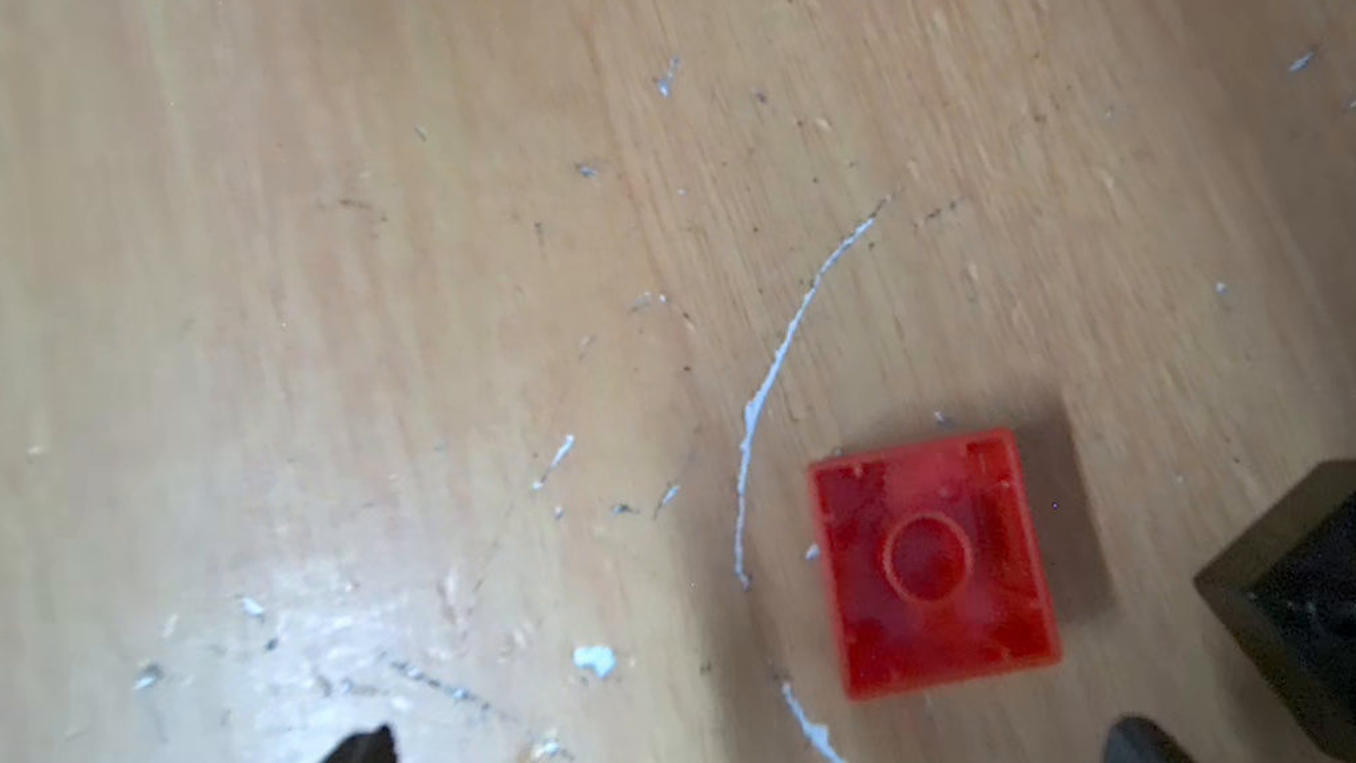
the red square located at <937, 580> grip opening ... 3.1 centimeters
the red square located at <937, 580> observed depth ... 13.4 centimeters
